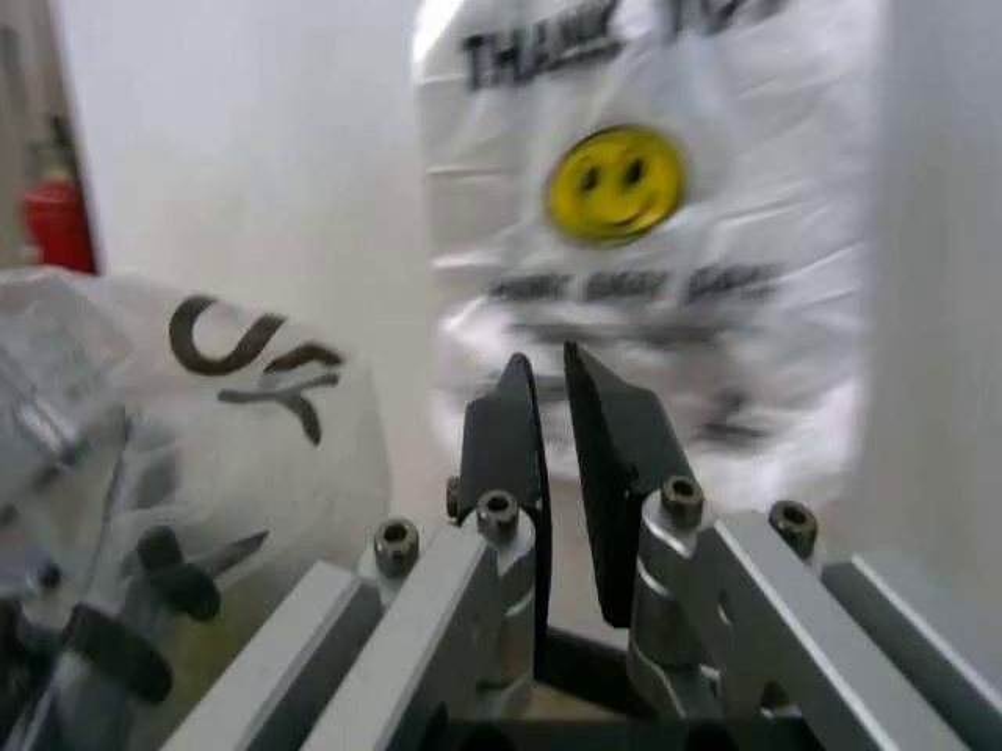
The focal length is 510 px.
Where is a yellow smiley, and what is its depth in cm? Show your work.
Pixel: (614, 186)
Edge pixels: (550, 183), (681, 183)
Size in the image = 681 - 550 = 131 px
True size ≈ 10.3 cm
Distance = focal length · true size / size in the image = 510 · 10.3 / 131 = 40.1 cm
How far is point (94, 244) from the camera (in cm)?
77.5
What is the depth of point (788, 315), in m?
0.318
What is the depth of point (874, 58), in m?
0.284
